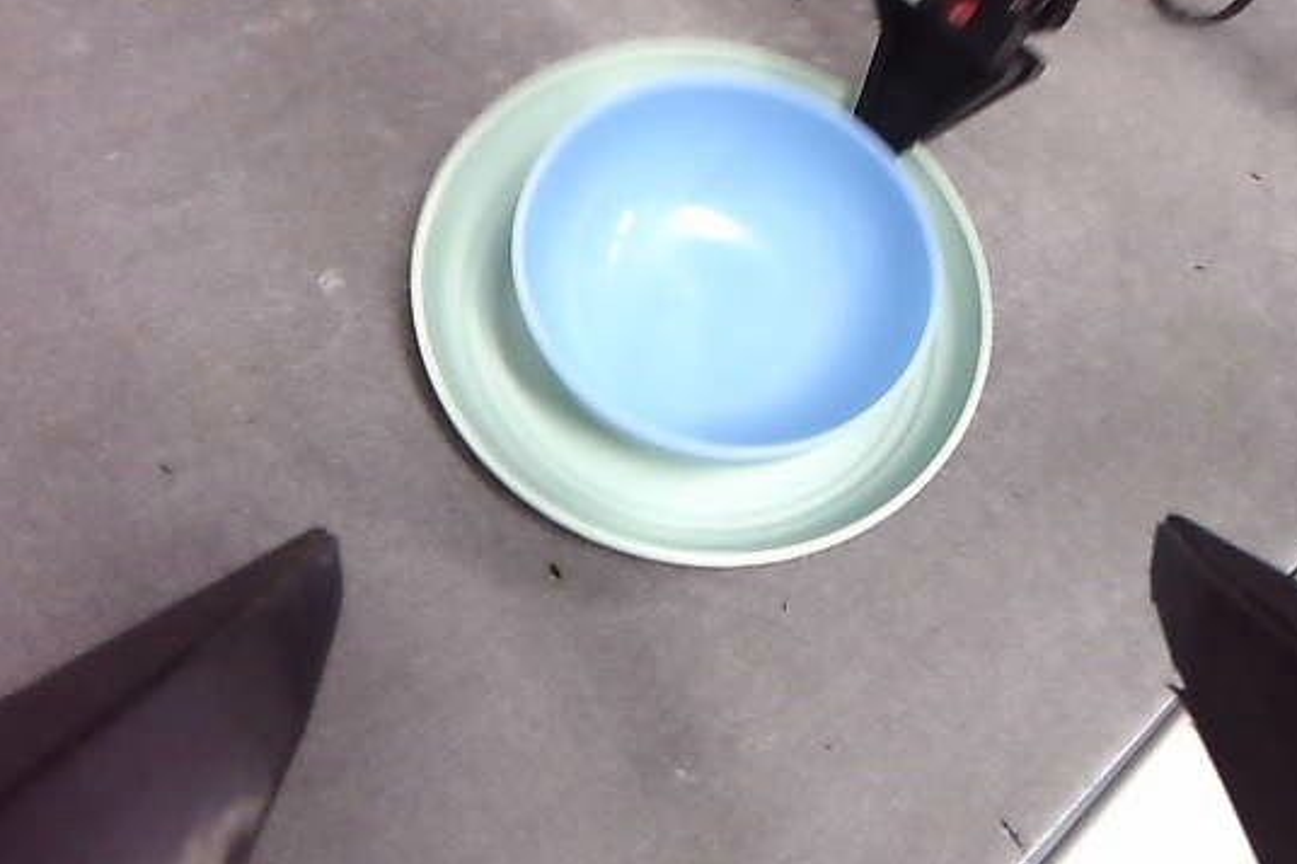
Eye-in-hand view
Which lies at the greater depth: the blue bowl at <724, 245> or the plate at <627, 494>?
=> The farther one is the blue bowl.
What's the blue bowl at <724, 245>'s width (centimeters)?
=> roughly 15.0 cm
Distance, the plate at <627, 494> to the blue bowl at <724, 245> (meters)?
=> It comes to 0.113 m.
